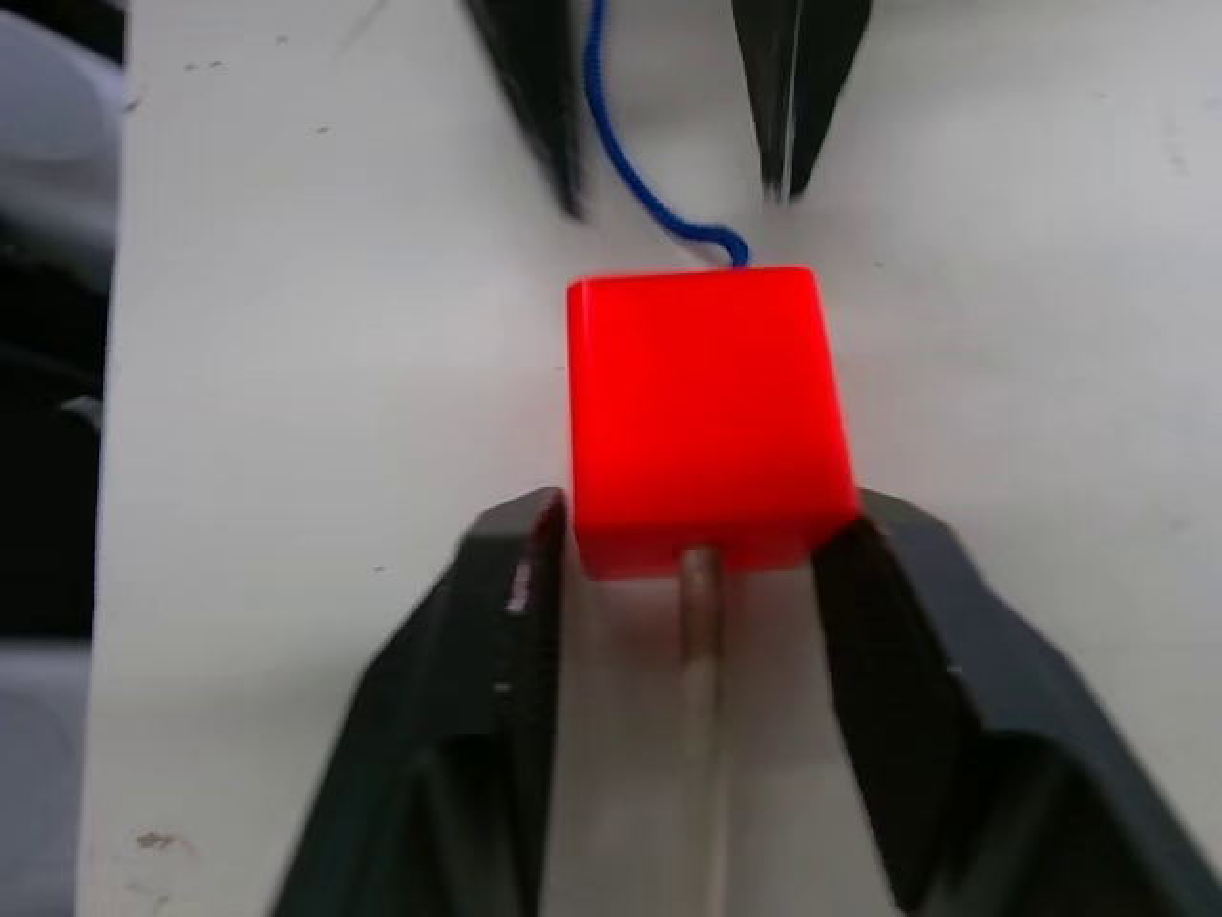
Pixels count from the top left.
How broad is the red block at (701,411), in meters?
0.029 m.
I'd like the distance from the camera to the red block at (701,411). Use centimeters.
8.1 cm.
